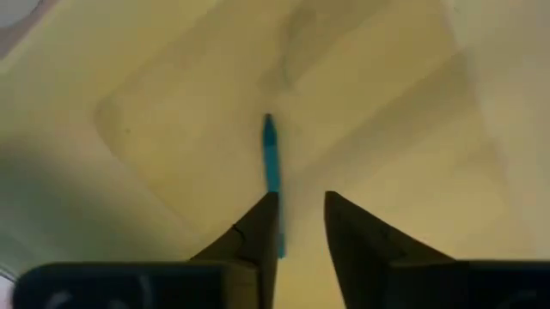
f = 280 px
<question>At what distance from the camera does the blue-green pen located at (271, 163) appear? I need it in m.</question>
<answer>Approximately 0.139 metres.</answer>
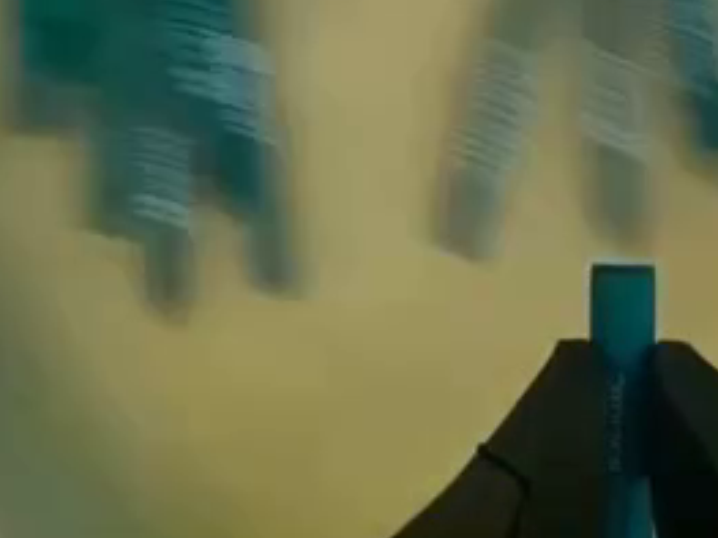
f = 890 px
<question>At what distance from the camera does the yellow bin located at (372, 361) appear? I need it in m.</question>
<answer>Approximately 0.251 metres.</answer>
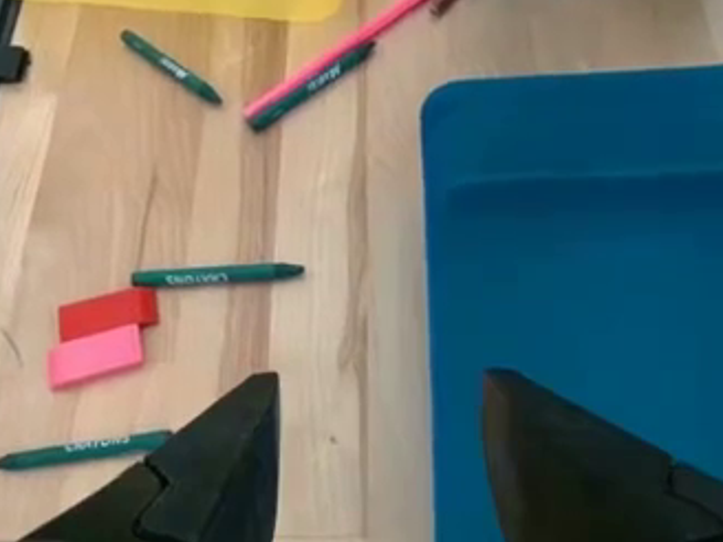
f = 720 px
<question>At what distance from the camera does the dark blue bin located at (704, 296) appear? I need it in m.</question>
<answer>Approximately 0.331 metres.</answer>
